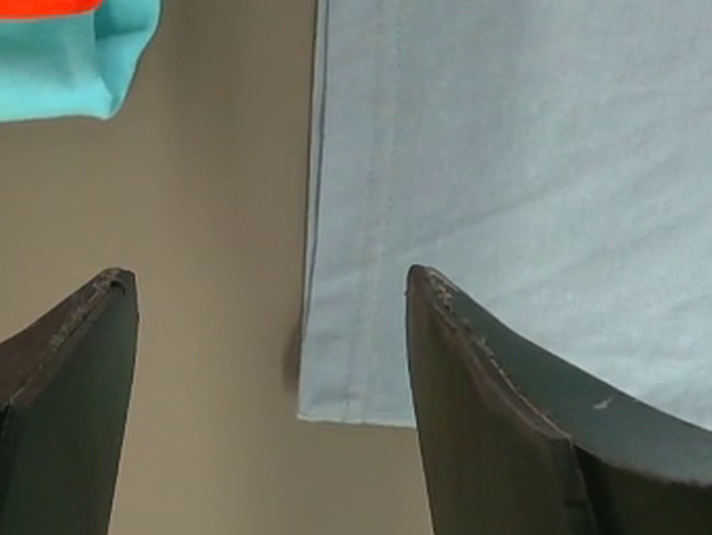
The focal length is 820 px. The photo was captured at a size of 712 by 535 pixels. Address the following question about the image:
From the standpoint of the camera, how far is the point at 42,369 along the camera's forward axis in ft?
0.309

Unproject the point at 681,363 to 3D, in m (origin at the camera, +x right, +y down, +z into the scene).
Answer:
(0.102, 0.029, 0.273)

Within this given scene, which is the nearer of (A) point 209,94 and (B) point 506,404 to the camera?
(B) point 506,404

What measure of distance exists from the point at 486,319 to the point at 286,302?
168 millimetres

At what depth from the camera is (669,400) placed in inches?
10.89

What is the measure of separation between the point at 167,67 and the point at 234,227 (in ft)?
0.193

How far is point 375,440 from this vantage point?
0.293 metres

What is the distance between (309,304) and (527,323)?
2.82 inches

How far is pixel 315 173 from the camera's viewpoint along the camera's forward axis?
0.267m

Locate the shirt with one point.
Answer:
(606, 57)

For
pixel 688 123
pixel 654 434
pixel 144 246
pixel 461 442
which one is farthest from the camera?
pixel 144 246

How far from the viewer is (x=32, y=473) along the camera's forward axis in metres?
0.087

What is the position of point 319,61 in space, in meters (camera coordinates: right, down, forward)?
(-0.012, -0.066, 0.256)

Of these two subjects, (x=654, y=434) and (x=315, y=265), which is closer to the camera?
(x=654, y=434)

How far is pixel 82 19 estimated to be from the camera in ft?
0.749

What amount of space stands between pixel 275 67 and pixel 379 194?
2.10 inches

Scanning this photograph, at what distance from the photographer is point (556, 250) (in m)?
0.266

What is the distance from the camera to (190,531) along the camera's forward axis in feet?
1.025
